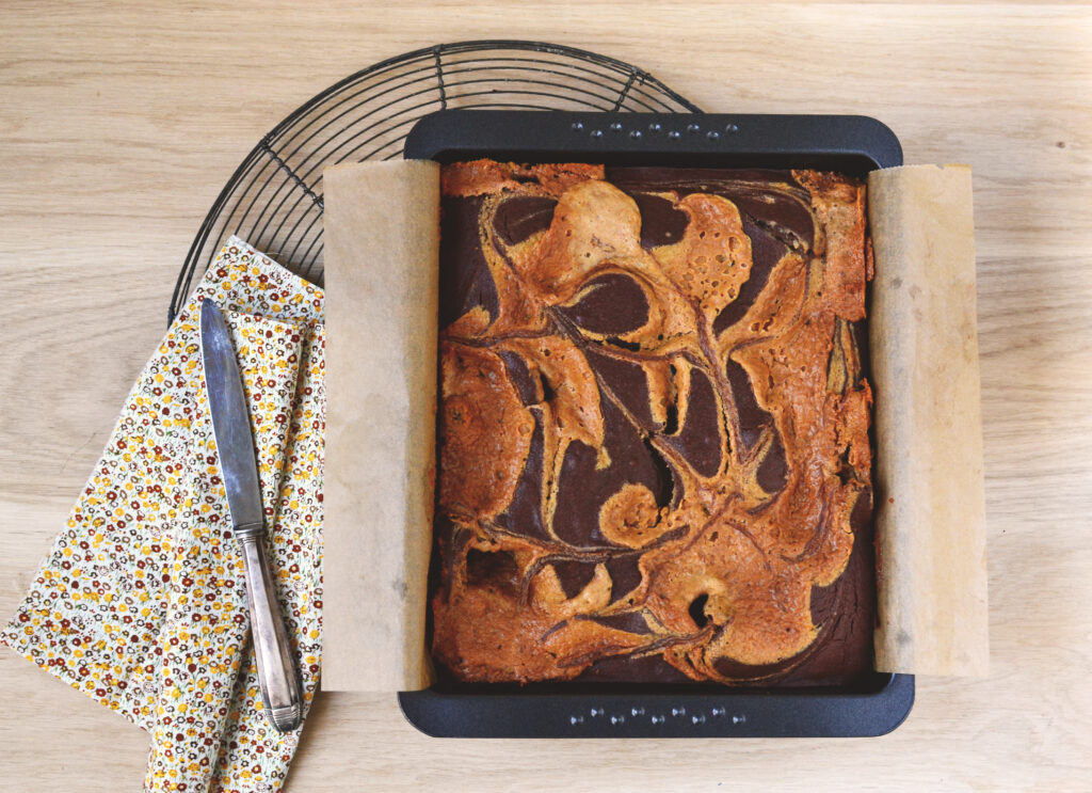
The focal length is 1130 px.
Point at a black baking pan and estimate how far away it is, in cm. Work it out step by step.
Pixel: (656, 700)
Endpoints: (656, 114), (661, 735)
Size in pixels = √((661 - 656)² + (735 - 114)²) = 621 px
Actual size ≈ 28.3 cm
Distance from the camera = focal length × actual size / size in pixels = 1130 × 28.3 / 621 = 51.5 cm
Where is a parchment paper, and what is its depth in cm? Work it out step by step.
Pixel: (404, 424)
Endpoints: (327, 418), (977, 424)
Size in pixels = √((977 - 327)² + (424 - 418)²) = 650 px
Actual size ≈ 28.9 cm
Distance from the camera = focal length × actual size / size in pixels = 1130 × 28.9 / 650 = 50.2 cm
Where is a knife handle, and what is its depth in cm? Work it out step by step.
Pixel: (270, 635)
Endpoints: (247, 525), (289, 731)
Size in pixels = √((289 - 247)² + (731 - 525)²) = 210 px
Actual size ≈ 10.4 cm
Distance from the camera = focal length × actual size / size in pixels = 1130 × 10.4 / 210 = 56.0 cm
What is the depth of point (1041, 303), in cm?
60.8
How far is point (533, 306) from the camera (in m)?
0.519
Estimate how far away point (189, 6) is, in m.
0.611
